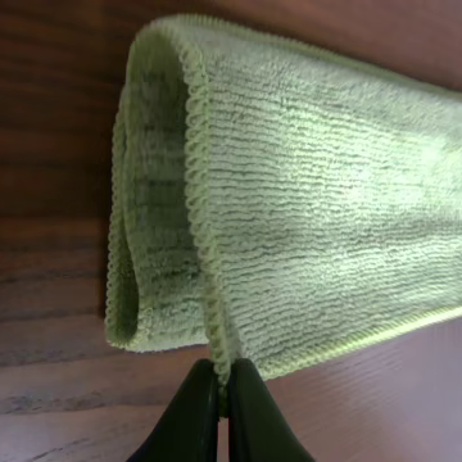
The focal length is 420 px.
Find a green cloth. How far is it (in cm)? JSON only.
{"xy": [354, 204], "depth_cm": 17.2}
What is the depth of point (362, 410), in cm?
23.6
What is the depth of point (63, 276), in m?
0.120
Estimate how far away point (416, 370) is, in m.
0.267
